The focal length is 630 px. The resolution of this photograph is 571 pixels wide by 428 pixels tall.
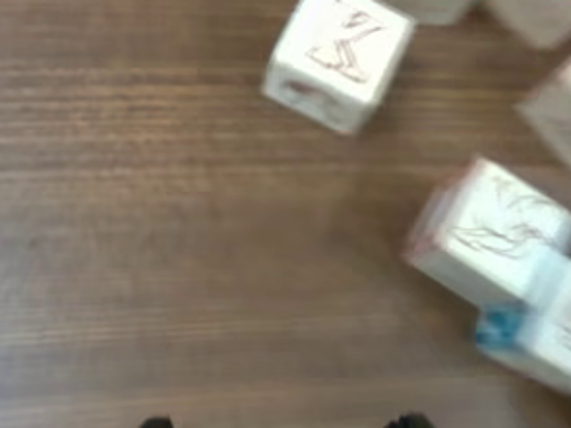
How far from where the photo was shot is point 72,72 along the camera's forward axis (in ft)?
0.627

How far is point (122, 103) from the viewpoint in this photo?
0.627 feet

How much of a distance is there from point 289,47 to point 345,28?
1.7 centimetres

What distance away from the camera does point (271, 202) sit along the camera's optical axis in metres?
0.192

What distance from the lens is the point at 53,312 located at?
17.6 centimetres

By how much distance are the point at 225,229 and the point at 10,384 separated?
0.073 metres

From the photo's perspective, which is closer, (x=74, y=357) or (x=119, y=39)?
(x=74, y=357)

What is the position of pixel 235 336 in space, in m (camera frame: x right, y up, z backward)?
(-0.015, -0.035, -0.182)

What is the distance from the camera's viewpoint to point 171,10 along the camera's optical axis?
20.0cm

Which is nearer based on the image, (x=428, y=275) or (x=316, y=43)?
(x=316, y=43)

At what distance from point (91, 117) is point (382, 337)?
10.9 cm

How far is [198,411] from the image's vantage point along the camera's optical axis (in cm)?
17.6

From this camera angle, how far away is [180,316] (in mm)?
181

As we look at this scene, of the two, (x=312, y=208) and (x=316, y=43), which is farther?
(x=312, y=208)

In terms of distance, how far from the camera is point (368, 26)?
0.571 feet

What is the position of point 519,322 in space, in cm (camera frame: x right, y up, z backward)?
(6.3, -2.9, -16.9)

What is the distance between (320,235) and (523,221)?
0.192 feet

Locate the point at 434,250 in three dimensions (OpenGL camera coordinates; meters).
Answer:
(0.040, -0.010, -0.171)

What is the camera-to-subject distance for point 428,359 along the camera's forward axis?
18.9 cm

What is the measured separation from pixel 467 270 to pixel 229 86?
0.297 feet
